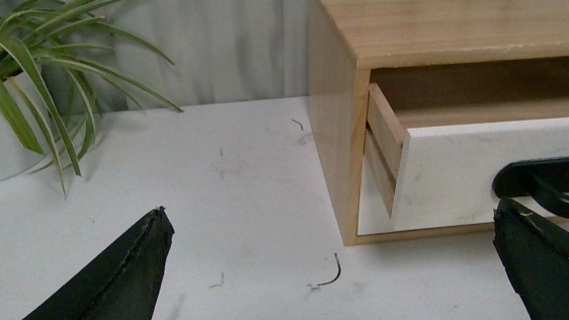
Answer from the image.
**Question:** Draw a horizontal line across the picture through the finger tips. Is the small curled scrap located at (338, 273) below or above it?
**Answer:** below

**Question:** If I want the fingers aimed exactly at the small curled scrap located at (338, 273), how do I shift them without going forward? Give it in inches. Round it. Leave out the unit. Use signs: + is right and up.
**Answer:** (2, -10)

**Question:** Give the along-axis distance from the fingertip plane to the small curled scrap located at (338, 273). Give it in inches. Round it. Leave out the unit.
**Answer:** 7

